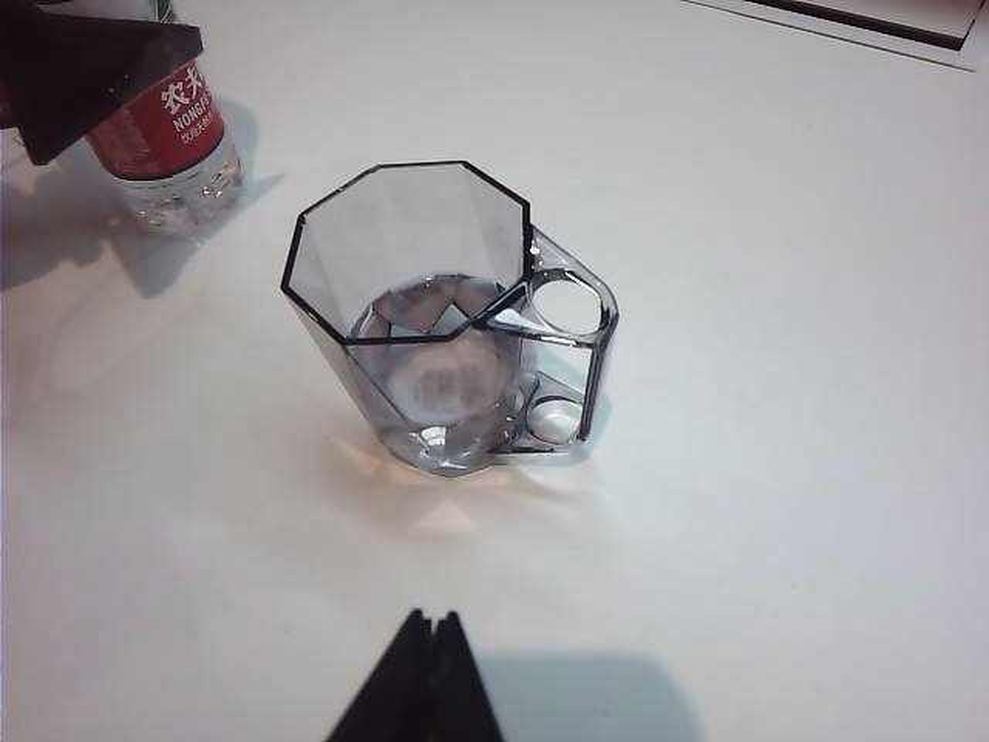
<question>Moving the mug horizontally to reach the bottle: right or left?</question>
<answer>Left</answer>
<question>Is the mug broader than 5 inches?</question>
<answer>No</answer>
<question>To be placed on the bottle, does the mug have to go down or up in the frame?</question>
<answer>Up</answer>
